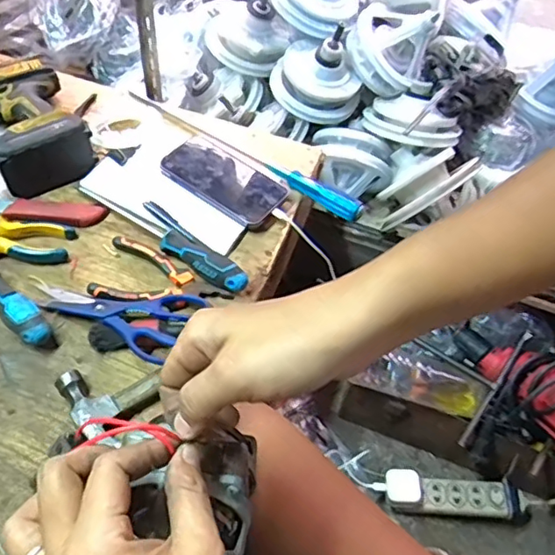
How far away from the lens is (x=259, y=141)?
79.9cm

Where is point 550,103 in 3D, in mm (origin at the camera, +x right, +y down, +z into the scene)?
(445, -287, 971)

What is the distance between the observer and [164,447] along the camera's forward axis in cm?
28.6

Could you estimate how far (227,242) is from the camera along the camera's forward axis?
68.5 cm

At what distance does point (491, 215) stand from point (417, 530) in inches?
27.28

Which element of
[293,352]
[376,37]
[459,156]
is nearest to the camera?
[293,352]

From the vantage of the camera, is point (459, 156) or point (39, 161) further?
point (459, 156)

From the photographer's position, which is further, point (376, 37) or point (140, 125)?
point (376, 37)

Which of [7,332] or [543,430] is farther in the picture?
[543,430]

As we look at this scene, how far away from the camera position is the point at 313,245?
709mm

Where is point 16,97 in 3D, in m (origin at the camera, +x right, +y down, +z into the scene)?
(-0.351, -0.241, 0.742)

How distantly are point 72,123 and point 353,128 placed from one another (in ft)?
1.432

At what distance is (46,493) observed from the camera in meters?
0.260

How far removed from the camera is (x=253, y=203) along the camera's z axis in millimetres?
708

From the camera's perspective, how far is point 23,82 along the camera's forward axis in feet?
2.509

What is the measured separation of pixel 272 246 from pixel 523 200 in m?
0.439

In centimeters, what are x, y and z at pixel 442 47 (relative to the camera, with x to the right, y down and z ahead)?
(24.0, -33.7, 85.3)

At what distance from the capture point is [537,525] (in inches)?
33.52

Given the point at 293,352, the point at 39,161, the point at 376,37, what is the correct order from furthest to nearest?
the point at 376,37 > the point at 39,161 > the point at 293,352

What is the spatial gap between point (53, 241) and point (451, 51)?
0.623 m

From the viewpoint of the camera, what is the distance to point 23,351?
0.585 meters

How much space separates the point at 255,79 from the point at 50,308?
0.539 metres

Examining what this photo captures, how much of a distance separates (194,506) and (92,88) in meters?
0.724
